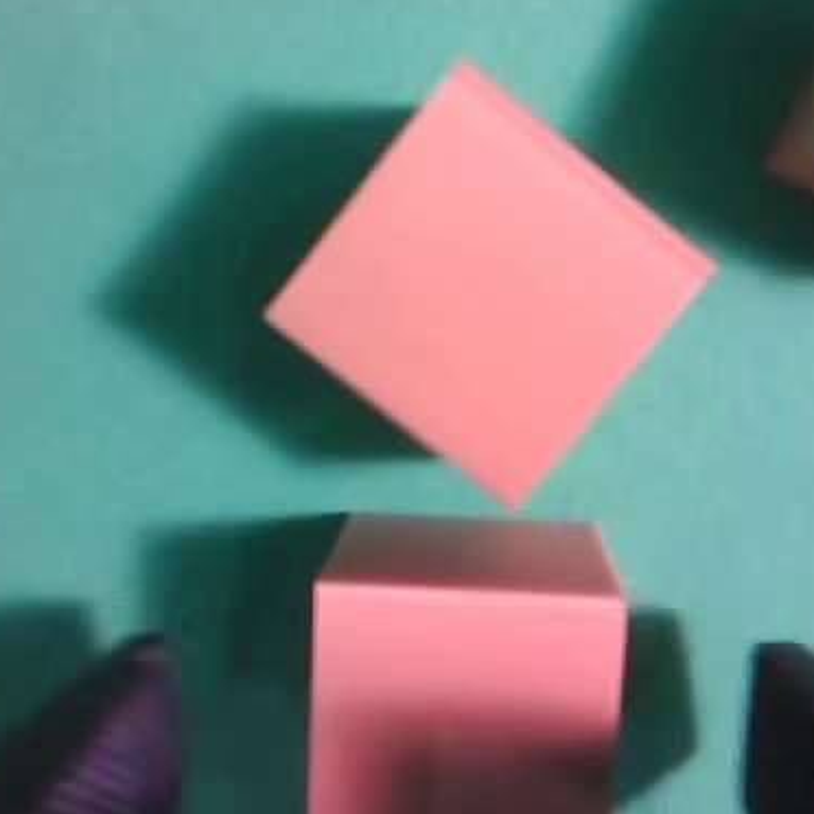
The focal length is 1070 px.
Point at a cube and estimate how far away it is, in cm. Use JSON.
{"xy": [489, 289], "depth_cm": 10.1}
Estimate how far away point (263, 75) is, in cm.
12.8
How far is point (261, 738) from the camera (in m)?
0.09
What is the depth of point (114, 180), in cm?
13.0
